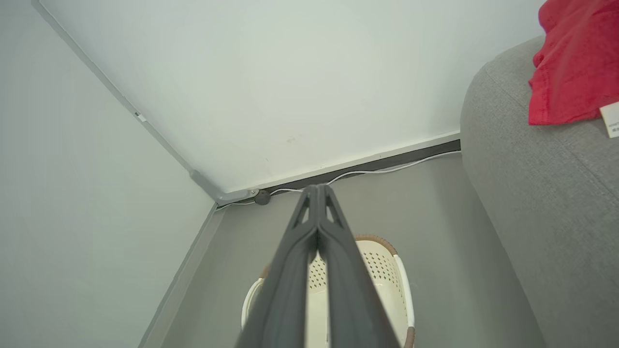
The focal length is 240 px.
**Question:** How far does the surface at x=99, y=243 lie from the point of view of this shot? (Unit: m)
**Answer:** about 0.55 metres

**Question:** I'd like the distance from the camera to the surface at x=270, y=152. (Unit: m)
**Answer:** about 0.78 metres

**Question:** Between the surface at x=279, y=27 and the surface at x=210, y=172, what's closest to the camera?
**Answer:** the surface at x=279, y=27

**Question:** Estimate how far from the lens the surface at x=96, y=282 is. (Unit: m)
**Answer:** about 0.53 metres

